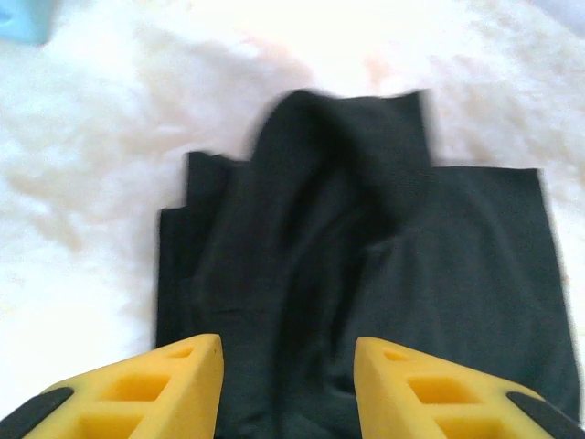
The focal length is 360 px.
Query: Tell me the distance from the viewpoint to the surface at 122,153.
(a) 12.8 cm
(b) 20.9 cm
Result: b
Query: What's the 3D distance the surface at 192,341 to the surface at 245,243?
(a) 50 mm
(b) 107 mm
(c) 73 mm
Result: b
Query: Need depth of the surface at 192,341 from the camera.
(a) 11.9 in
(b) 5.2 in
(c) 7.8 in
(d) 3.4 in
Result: d
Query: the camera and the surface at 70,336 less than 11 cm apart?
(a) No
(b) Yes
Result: a
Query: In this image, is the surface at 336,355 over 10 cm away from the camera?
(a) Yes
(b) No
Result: a
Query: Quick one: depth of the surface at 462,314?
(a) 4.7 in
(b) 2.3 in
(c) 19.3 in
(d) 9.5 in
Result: d
